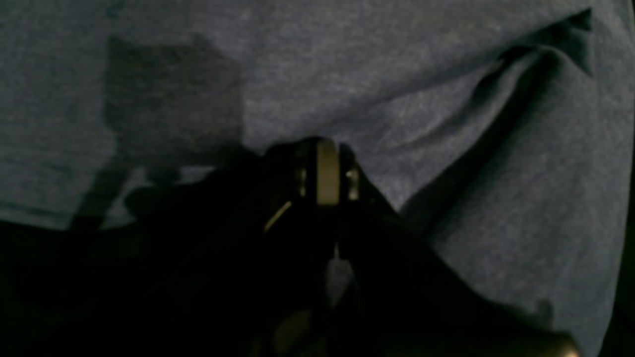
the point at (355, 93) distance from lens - 107 millimetres
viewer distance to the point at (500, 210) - 123 millimetres
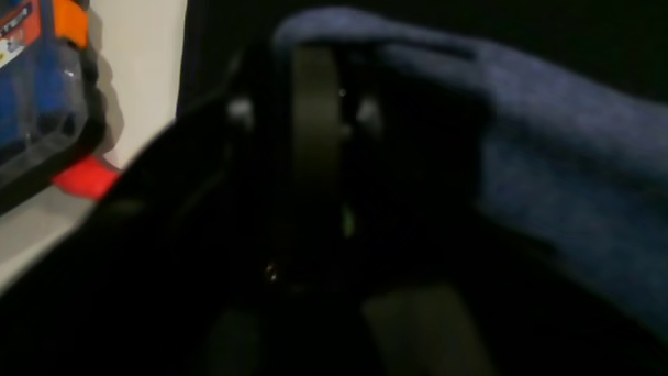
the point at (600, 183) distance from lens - 166 millimetres
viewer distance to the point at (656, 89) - 181 millimetres
